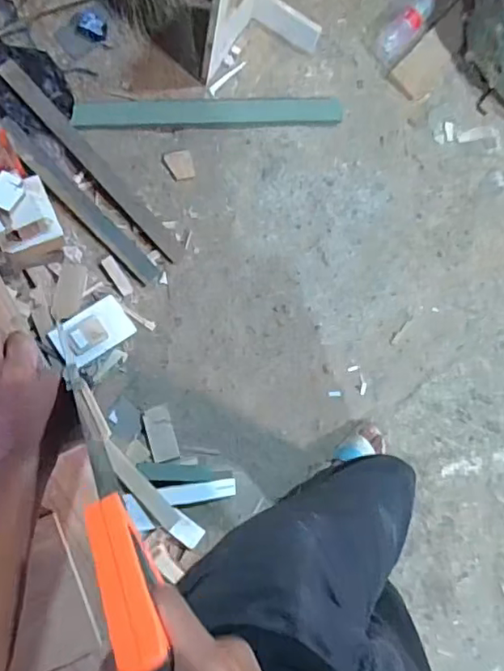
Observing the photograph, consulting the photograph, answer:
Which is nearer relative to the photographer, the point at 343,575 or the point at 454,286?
the point at 343,575

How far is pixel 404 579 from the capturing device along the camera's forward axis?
131.1 centimetres

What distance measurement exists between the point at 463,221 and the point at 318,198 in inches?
14.41

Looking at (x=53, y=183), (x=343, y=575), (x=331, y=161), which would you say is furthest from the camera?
(x=331, y=161)

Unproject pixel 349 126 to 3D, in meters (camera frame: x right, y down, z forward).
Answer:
(0.240, -0.512, 1.441)

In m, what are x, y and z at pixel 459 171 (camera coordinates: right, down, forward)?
(0.512, -0.404, 1.455)

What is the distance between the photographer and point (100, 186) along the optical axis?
1343 millimetres

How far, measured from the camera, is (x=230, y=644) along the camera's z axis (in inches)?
11.15

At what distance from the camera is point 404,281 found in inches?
55.57

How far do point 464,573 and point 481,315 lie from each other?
2.024ft

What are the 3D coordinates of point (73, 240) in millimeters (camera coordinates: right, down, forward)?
(-401, -212, 1288)

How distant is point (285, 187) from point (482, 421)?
2.402 feet

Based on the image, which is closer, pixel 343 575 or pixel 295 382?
pixel 343 575

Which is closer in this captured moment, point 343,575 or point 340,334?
point 343,575

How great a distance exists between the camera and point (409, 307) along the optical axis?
1.400 metres

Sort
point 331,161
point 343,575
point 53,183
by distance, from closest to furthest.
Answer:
1. point 343,575
2. point 53,183
3. point 331,161

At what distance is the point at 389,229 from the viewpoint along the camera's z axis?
141.6 centimetres

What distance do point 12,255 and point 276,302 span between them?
59.5cm

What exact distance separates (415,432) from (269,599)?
962 mm

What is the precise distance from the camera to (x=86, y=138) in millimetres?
1331

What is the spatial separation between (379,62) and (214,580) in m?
1.357

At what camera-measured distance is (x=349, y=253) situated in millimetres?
1398

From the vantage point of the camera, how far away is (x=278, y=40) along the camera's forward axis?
1399 mm
